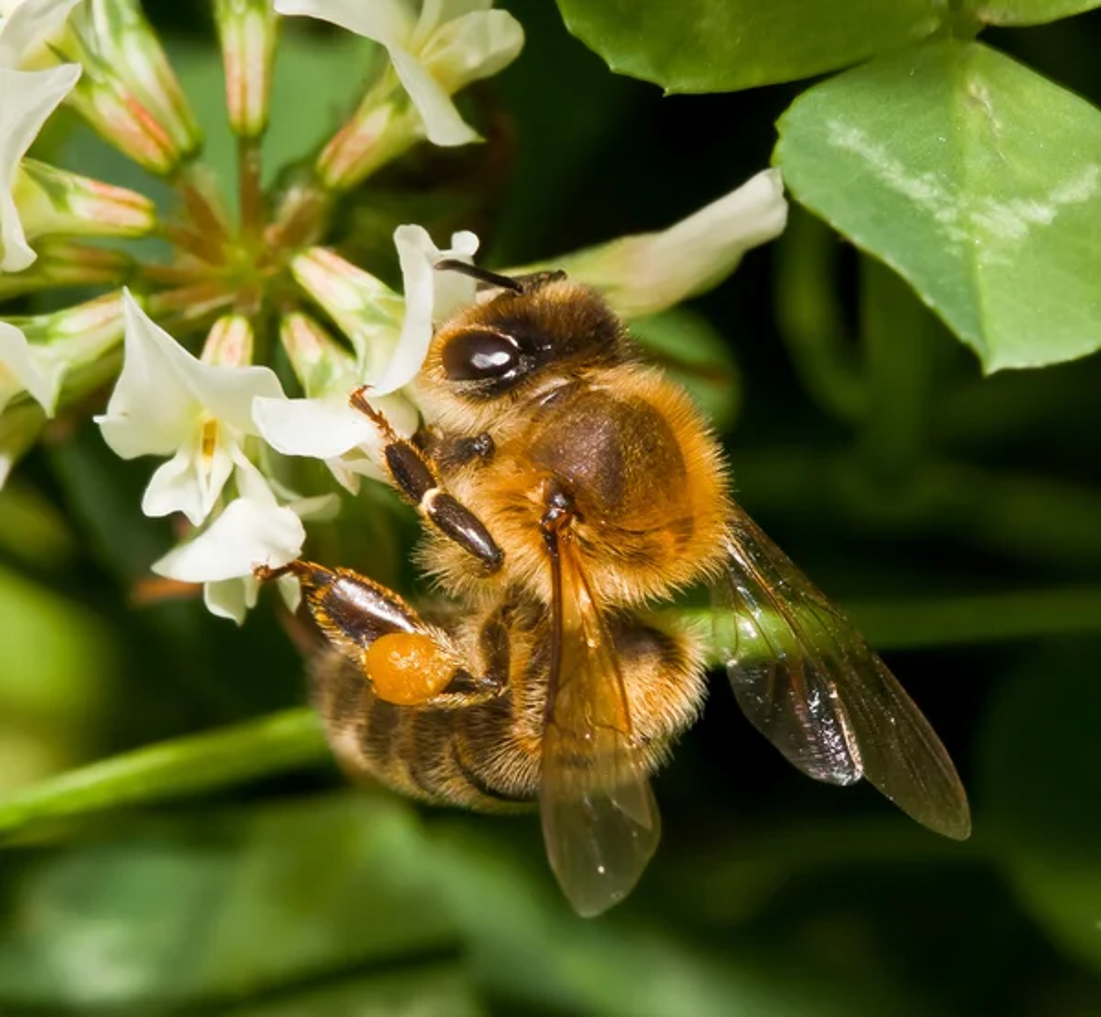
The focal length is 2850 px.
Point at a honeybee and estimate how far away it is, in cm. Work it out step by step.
Position in the image: (578, 603)
Opposite edges: (364, 393), (947, 834)
Size in pixels = √((947 - 364)² + (834 - 393)²) = 731 px
Real size ≈ 1.5 cm
Depth = focal length × real size / size in pixels = 2850 × 1.5 / 731 = 5.8 cm
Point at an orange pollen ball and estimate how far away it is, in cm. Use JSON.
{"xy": [408, 669], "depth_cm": 5.8}
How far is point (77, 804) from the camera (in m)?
0.064
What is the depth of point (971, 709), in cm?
7.7
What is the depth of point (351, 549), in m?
0.065
